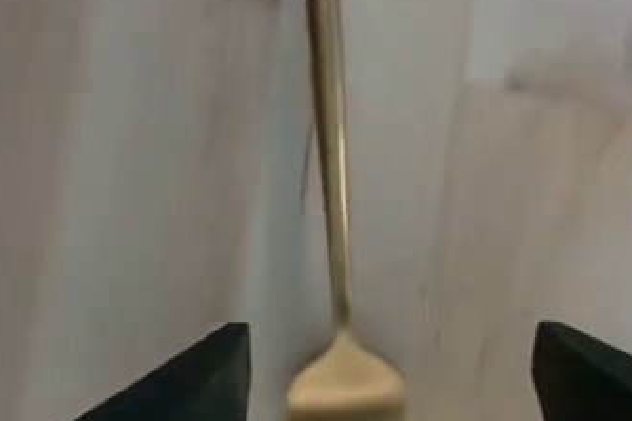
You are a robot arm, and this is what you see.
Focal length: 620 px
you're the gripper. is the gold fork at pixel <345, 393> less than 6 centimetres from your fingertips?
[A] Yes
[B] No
A
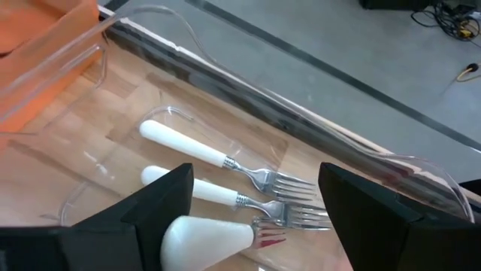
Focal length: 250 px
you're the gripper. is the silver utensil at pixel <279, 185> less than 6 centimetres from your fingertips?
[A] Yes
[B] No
B
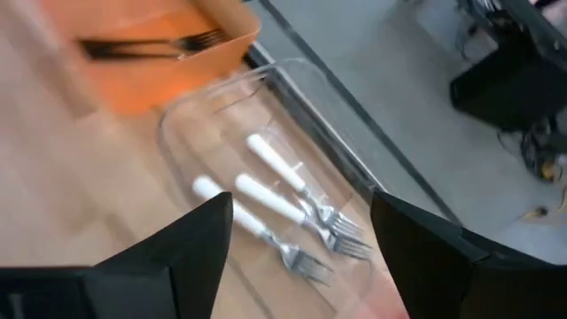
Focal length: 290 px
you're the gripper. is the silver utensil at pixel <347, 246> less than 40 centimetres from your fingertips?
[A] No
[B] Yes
B
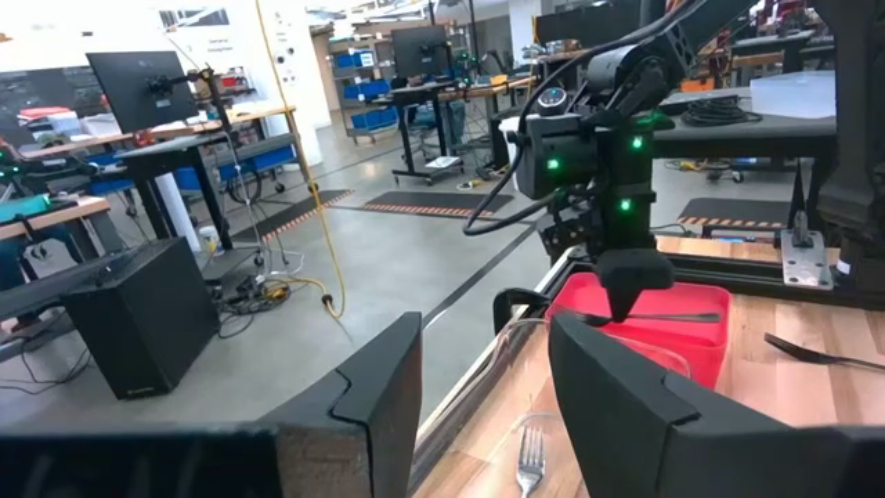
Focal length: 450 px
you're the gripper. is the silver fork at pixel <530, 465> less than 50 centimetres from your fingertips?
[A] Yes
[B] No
A
